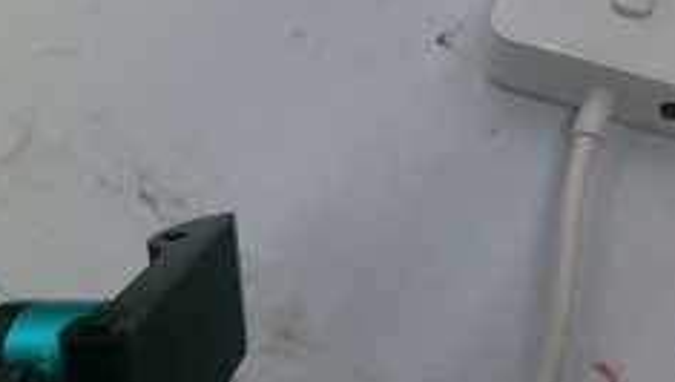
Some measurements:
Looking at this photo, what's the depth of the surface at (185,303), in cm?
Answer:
About 8.8 centimetres
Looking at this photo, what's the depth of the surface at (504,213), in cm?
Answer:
About 21.2 centimetres
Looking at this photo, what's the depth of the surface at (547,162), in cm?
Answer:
About 21.6 centimetres
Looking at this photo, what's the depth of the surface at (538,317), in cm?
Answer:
About 19.7 centimetres
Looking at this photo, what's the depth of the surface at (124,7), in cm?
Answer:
About 27.9 centimetres
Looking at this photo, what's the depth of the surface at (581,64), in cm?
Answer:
About 19.7 centimetres
